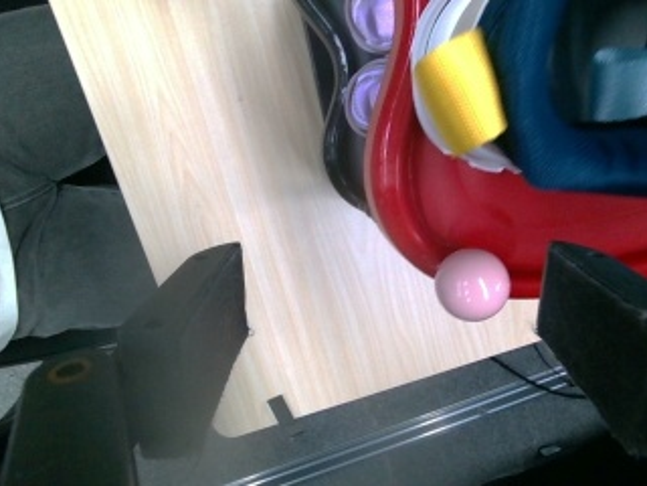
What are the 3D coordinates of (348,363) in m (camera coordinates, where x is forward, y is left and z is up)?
(0.563, -0.033, -0.154)

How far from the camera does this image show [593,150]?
3.95 inches

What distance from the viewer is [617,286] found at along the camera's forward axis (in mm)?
72

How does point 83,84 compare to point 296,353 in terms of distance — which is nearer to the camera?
point 83,84

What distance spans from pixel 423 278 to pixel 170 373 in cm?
49.9

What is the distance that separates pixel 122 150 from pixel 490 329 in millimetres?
490

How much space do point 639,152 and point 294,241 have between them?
431mm

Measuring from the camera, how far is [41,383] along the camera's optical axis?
64 mm

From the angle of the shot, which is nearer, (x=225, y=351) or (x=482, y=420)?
(x=225, y=351)

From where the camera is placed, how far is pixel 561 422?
1332 mm

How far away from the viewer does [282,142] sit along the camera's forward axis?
492mm

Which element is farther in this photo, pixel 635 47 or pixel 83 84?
pixel 83 84

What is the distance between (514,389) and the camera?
1296 mm

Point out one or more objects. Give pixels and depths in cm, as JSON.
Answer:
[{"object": "pink corner ball", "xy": [472, 284], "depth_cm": 17.4}]

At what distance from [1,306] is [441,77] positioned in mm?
654

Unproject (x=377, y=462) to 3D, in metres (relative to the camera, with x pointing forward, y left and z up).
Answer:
(1.320, -0.164, -0.666)

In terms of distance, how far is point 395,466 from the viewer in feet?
4.358

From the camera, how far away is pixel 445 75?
8.8cm
